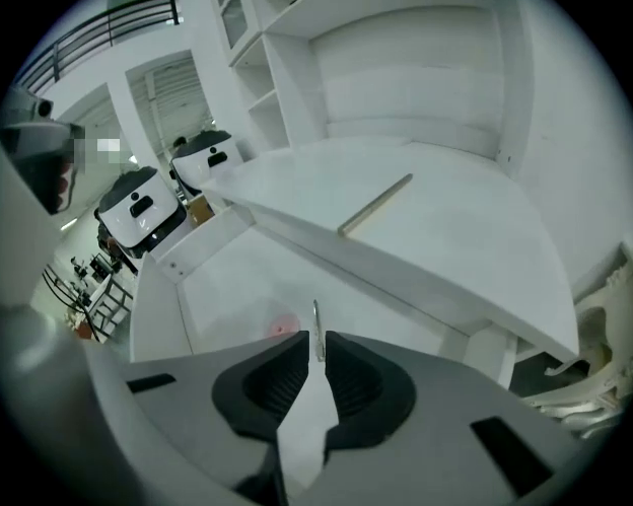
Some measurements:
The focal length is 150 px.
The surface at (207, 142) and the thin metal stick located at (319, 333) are 142.3 cm apart.
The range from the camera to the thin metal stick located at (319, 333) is 19.3 cm.
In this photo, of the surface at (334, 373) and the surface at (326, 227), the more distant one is the surface at (326, 227).
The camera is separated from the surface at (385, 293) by 21.1 cm.
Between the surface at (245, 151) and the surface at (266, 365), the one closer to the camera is the surface at (266, 365).
